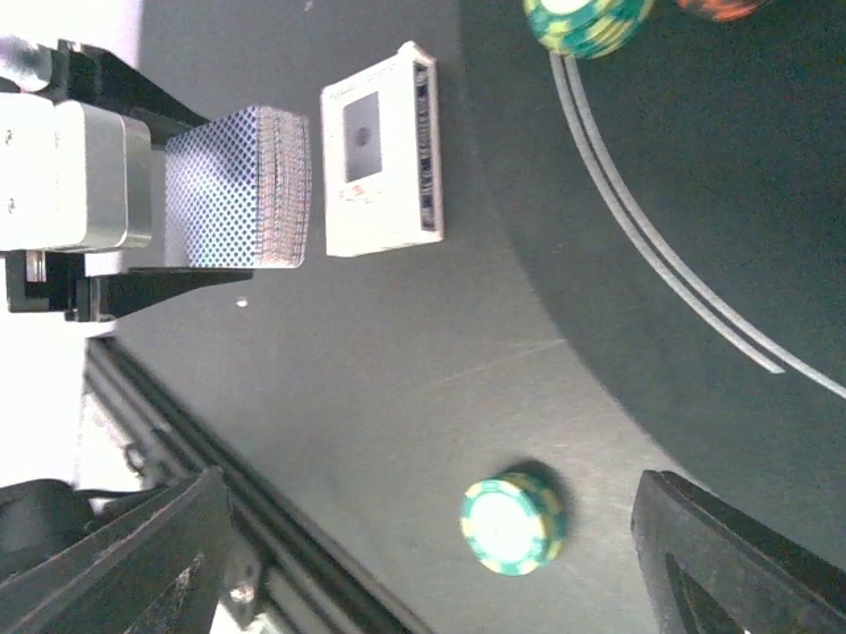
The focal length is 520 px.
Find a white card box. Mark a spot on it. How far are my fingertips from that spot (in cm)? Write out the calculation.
Where the fingertips would meet: pixel (432, 498), depth ≈ 9.6 cm
White card box: pixel (384, 165), depth ≈ 24.9 cm
Ahead = object depth − fingertip depth = 24.9 − 9.6 = 15.3 cm
Right of the fingertips ≈ -1.9 cm
Down from the fingertips ≈ -10.7 cm
Straight-line distance = √(ahead² + right² + down²) = √(15.3² + (-1.9)² + (-10.7)²) = 18.8 cm
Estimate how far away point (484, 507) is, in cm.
22.0
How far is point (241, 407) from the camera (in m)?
0.384
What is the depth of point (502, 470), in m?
0.233
